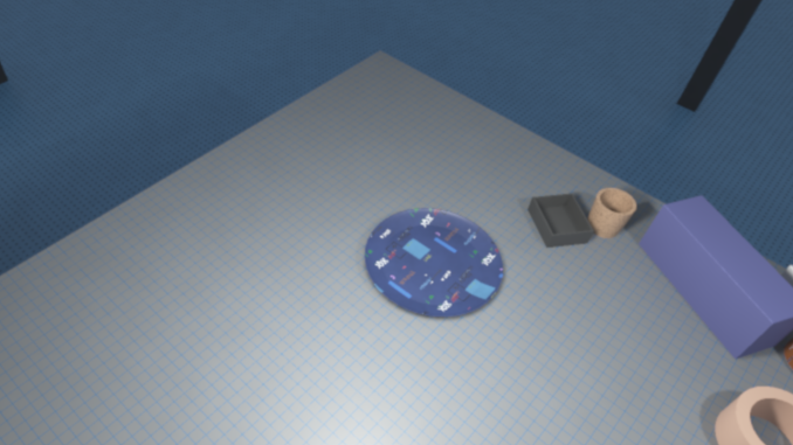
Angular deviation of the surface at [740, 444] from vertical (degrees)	1°
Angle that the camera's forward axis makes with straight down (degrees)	43°
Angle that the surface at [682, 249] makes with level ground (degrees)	90°
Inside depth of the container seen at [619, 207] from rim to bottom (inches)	2.0 inches
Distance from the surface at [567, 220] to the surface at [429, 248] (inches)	9.2 inches
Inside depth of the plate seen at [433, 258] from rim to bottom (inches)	0.4 inches
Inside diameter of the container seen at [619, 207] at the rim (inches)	1.9 inches
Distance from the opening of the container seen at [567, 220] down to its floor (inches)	1.0 inches
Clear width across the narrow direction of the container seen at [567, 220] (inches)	2.4 inches
